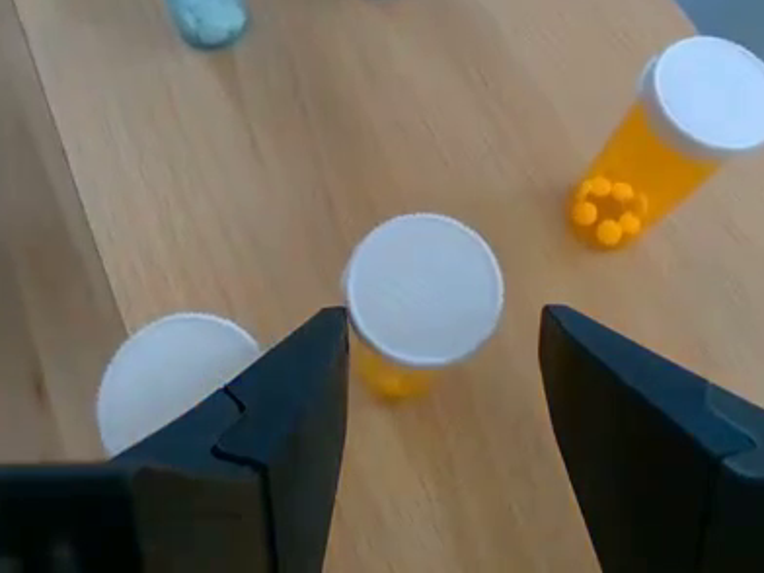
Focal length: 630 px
1. What's the sideways correction so the jaws line up with the white-capped orange medicine bottle at pixel (421, 305) in cm? Return JSON. Positive means left.
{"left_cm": 0.6}
2. Homework: in the wrist camera image, how far above or below the gripper axis is the white-capped orange medicine bottle at pixel (421, 305) in cm? Return JSON. Use signs: + is down.
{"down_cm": -0.8}
